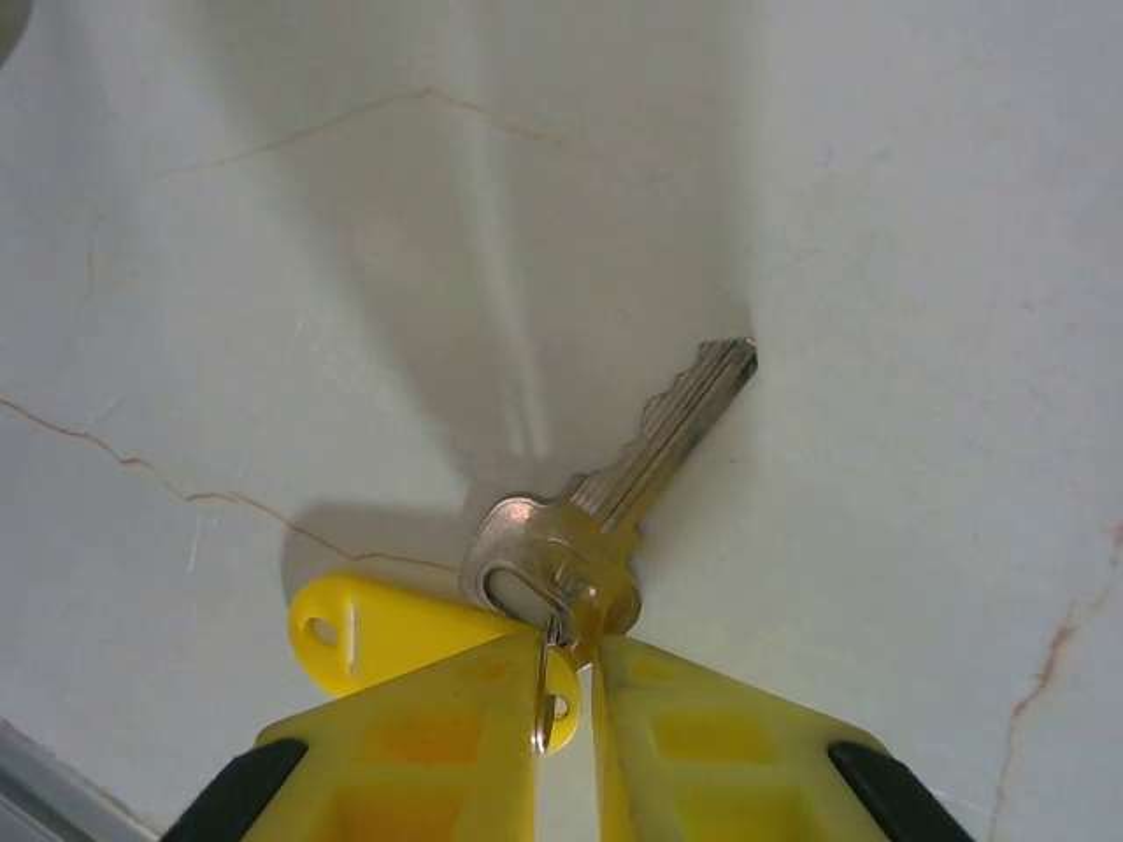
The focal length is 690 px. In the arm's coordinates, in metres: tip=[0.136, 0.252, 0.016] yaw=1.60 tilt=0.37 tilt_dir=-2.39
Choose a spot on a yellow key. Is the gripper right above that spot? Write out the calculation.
Yellow key: pixel (360, 632)
Spot straight below the gripper: (570, 661)
Error right in the image ≈ -0.033 m
Error up in the image ≈ -0.001 m
Image right, in the arm's axes = (cos(yaw), sin(yaw)) = (cos(1.60), sin(1.60)) = (-0.029, 1.000)
Image up, in the arm's axes = (-sin(yaw), cos(yaw)) = (-1.000, -0.029)
Move = error right × image right + error up × image up = -0.033 × (-0.029, 1.000) + (-0.001) × (-1.000, -0.029) = (0.002, -0.033) m
Goal = tip + move = (0.136, 0.252) + (0.002, -0.033) = (0.138, 0.219) m
Distance to move = √(0.002² + (-0.033)²) = 0.033 m
Lined up (within 0.02 m)? 0.033 ≥ 0.02, so no
